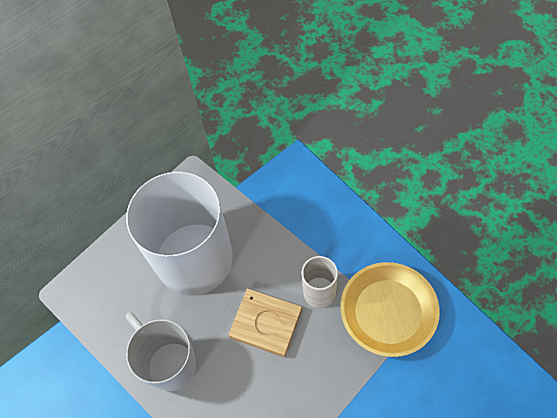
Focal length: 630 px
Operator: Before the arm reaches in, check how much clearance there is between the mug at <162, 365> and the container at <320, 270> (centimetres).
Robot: 14.8
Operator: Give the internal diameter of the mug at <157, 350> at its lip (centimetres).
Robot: 6.9
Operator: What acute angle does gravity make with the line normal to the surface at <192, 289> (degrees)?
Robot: 88
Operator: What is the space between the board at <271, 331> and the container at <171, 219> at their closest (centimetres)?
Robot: 3.5
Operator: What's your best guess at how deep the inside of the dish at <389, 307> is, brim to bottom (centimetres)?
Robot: 1.4
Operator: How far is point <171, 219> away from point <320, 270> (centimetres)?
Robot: 20.7
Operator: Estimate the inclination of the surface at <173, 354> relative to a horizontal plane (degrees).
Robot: 0
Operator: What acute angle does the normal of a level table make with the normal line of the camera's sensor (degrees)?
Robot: 27
